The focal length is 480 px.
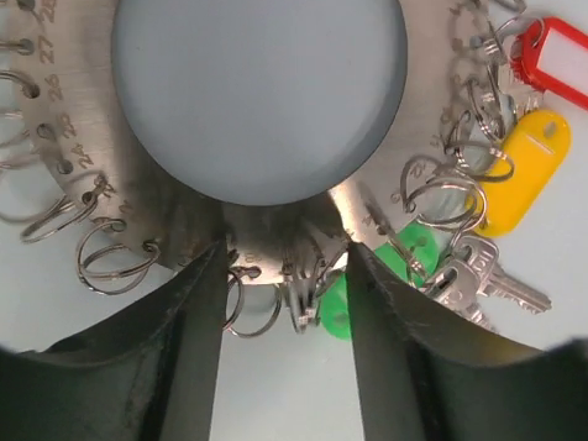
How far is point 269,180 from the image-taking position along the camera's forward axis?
149mm

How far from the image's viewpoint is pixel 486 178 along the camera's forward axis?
0.520 ft

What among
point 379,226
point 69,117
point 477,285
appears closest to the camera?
point 69,117

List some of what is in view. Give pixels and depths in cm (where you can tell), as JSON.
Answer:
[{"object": "smooth grey dome", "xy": [260, 47], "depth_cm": 13.9}, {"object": "round silver metal keyring", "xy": [59, 162]}, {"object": "red plastic tag", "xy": [571, 66], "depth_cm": 15.7}, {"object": "green plastic tag", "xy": [337, 310], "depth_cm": 16.4}, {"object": "yellow plastic tag", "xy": [521, 168], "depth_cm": 16.0}]

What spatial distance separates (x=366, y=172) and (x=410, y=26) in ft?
0.151

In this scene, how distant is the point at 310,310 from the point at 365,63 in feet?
0.267

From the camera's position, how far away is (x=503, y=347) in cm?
7.6

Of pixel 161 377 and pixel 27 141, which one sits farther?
pixel 27 141

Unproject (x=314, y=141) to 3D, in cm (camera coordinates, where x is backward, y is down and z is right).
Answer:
(-14.8, -2.4, 0.6)

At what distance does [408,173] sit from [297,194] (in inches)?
1.43

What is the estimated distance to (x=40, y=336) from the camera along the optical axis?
15.3 centimetres

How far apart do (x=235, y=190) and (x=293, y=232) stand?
0.023m

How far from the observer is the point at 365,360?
122 mm

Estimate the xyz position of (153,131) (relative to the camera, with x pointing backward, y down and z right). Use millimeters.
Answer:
(-140, -26, -41)

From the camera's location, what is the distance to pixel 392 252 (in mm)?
162

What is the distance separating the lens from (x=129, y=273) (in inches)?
5.87

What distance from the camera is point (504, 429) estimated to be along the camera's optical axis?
51mm

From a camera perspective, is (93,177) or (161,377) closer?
(161,377)
